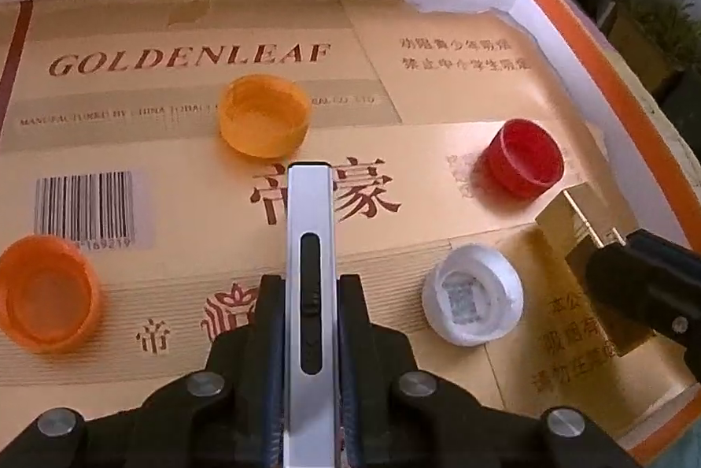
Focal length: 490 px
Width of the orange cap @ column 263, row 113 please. That'd be about 3.0 centimeters.
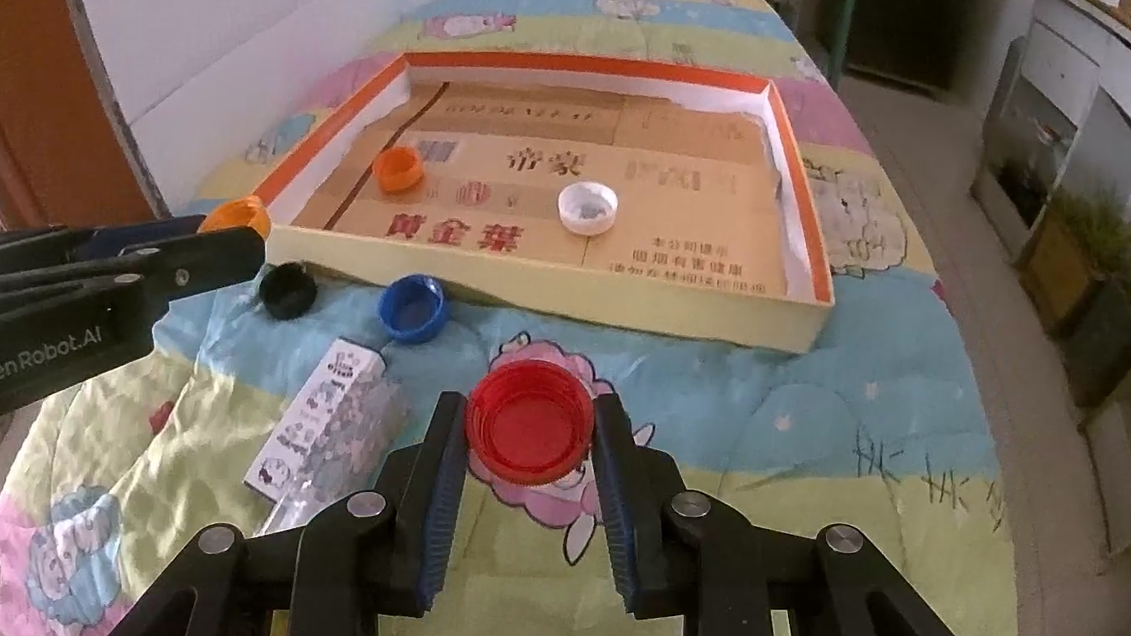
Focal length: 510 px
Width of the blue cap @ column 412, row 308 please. That'd be about 3.1 centimeters.
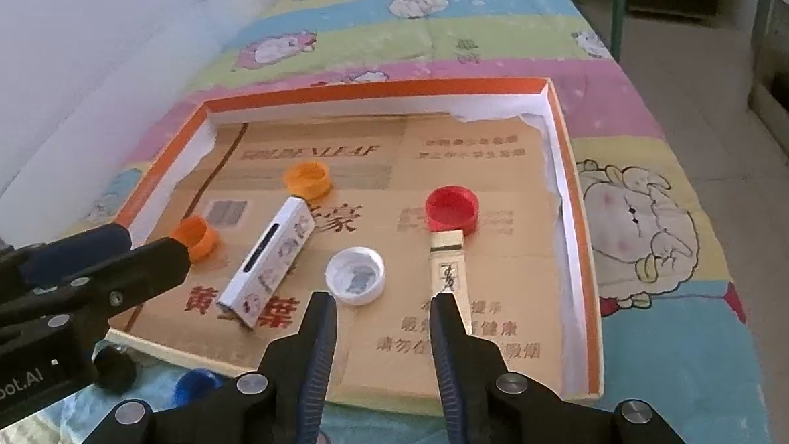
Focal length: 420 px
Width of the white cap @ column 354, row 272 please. That'd be about 3.1 centimeters.
